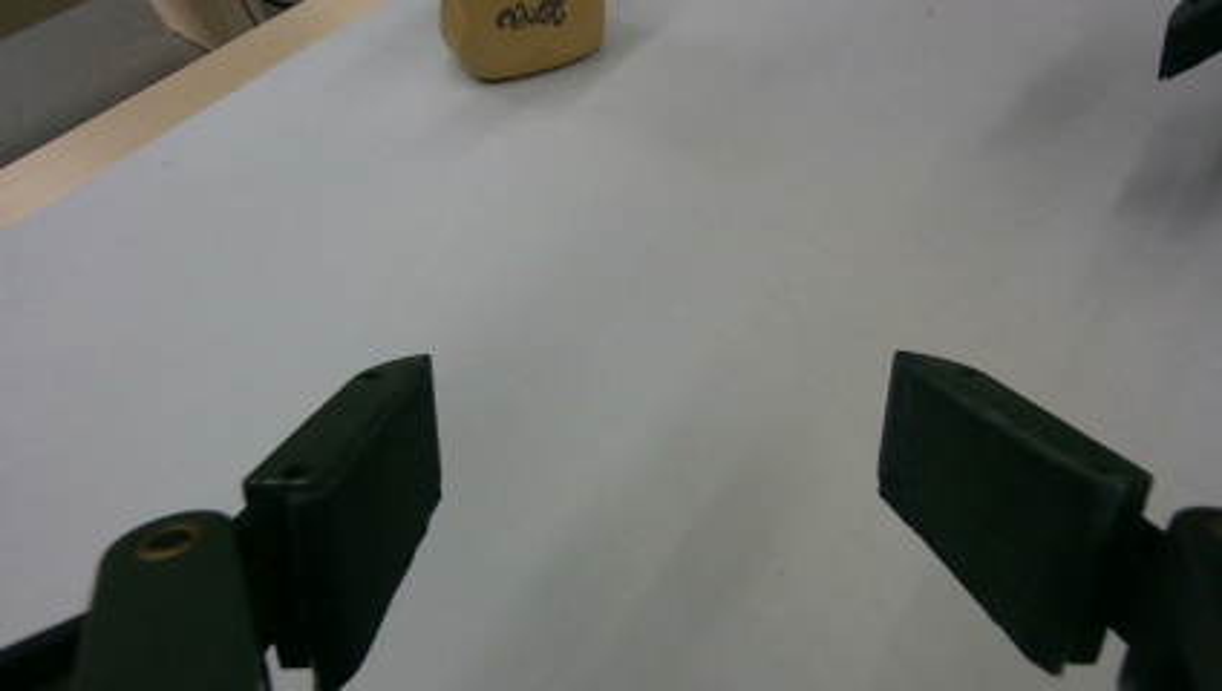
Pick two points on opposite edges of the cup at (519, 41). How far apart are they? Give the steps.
Physical size ~ 7.9 cm
Edges: (445, 41), (600, 41)
Size in pixels = 600 - 445 = 155 px
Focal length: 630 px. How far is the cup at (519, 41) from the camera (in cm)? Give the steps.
Distance from the camera = focal length * physical size / size in pixels = 630 * 7.9 / 155 = 32.1 cm
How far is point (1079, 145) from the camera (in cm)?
26.2
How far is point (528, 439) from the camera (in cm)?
20.6
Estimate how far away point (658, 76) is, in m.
0.317
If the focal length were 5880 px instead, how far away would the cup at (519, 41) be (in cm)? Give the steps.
Distance from the camera = focal length * physical size / size in pixels = 5880 * 7.9 / 155 = 299.7 cm
